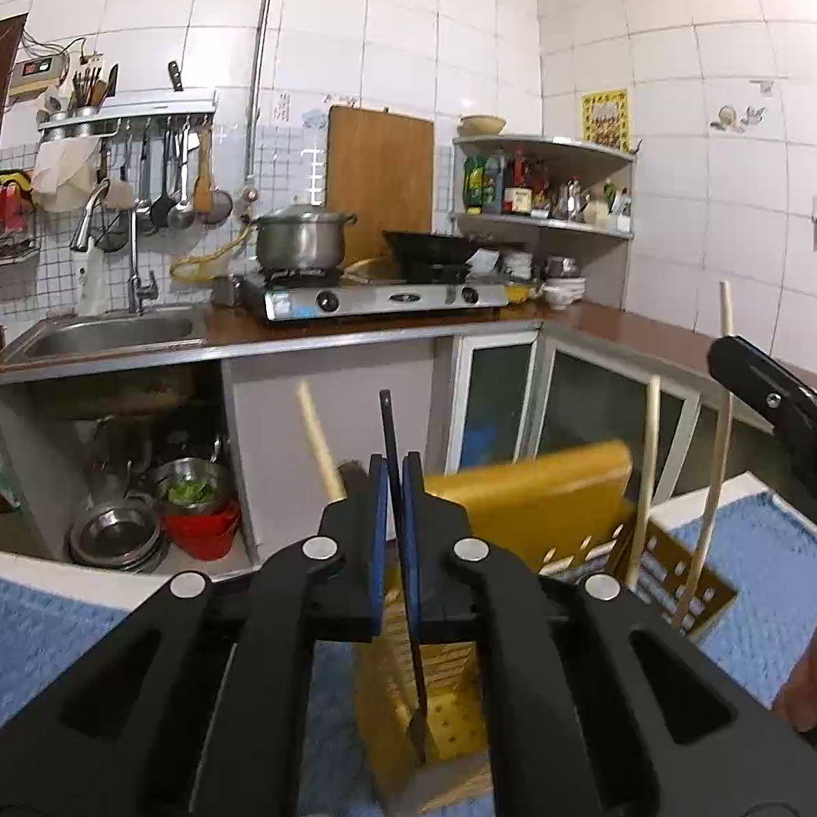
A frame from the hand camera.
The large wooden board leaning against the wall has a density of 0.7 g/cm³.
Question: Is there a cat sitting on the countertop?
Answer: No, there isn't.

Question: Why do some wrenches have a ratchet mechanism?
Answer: It lets you keep turning a fastener without lifting the wrench off and repositioning it after each swing.

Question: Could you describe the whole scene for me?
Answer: This is a kitchen with white tiled walls, a brown countertop, a sink and a stove with cookware on it. Utensils hang on the wall to the left, and bottles stand on corner shelves to the right. In front, dark gripper jaws hold a thin black stick over a yellow holder on a blue textured surface.

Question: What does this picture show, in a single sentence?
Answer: It shows a gripper holding a thin black stick above a yellow slotted holder in a tiled kitchen.

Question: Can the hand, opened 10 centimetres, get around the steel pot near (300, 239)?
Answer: no

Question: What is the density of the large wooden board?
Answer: 0.7 g/cm³

